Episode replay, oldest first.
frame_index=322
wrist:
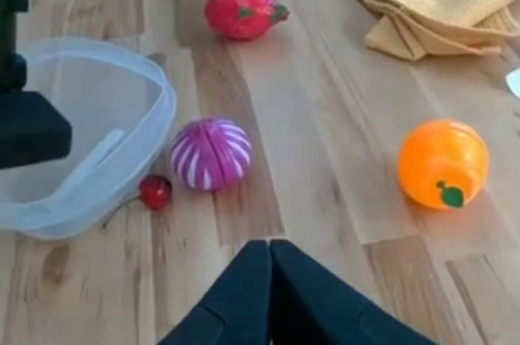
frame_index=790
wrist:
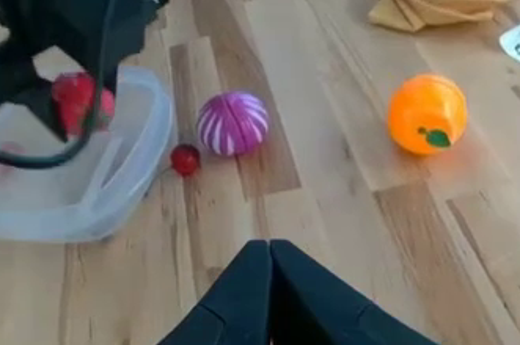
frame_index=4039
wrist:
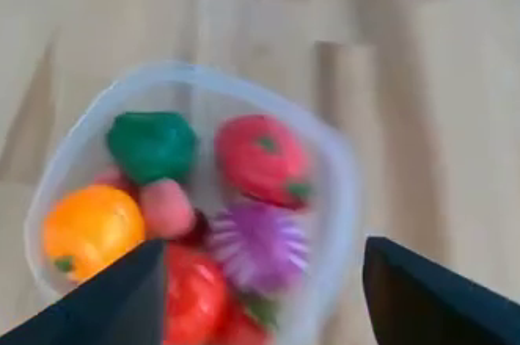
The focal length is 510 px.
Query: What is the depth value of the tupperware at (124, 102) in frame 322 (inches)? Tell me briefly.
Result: Estimated at 12.7in.
